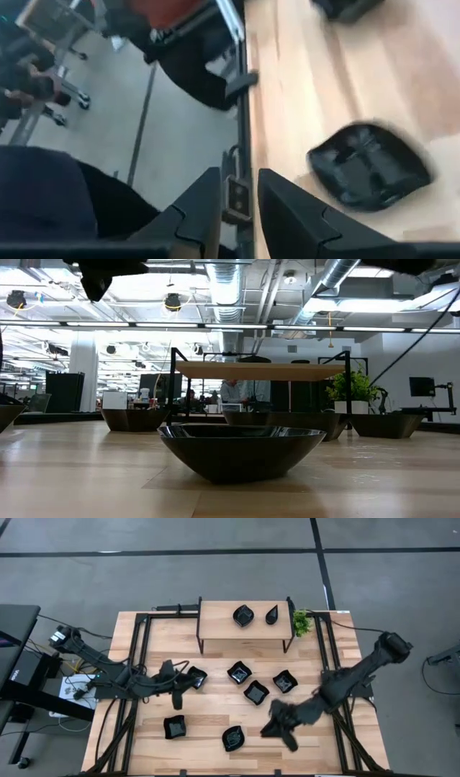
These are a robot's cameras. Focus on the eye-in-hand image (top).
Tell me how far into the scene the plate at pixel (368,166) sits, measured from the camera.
Depth: 28.3 cm.

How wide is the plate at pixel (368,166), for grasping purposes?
About 8.6 cm across.

